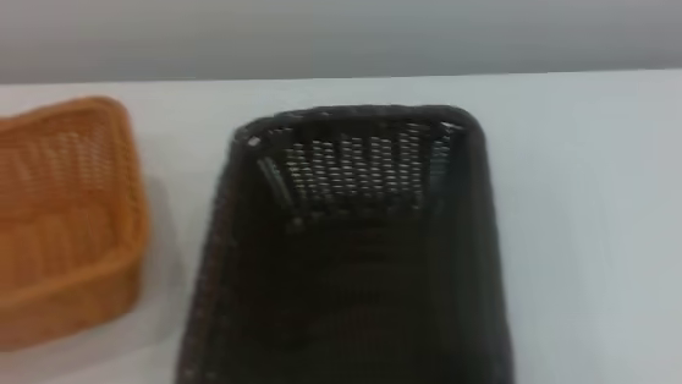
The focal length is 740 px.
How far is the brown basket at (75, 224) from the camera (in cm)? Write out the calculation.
Physical span ≈ 18.5 cm
Edges: (74, 100), (74, 332)
Span in pixels = 332 - 100 = 232 px
Depth = focal length × physical span / span in pixels = 740 × 18.5 / 232 = 59.0 cm
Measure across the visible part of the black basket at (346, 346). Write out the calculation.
Physical span ≈ 18.9 cm
Edges: (196, 293), (501, 293)
Span in pixels = 501 - 196 = 305 px
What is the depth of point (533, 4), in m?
0.723
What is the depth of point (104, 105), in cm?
58.6
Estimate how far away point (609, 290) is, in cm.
55.6
